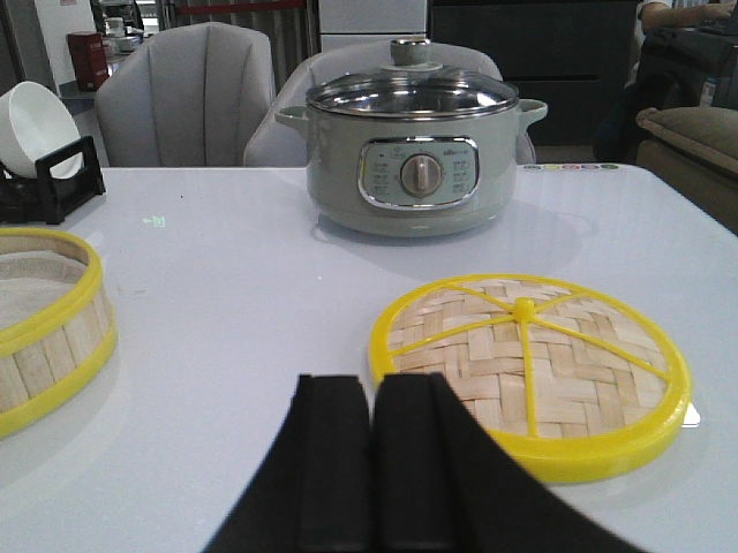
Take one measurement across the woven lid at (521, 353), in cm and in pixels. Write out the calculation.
True size ~ 21.3 cm
Edges: (417, 290), (668, 443)
Apparent size = sqrt((668 - 417)**2 + (443 - 290)**2) = 294 px
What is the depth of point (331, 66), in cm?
100.8
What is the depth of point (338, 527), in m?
0.07
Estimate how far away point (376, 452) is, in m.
0.09
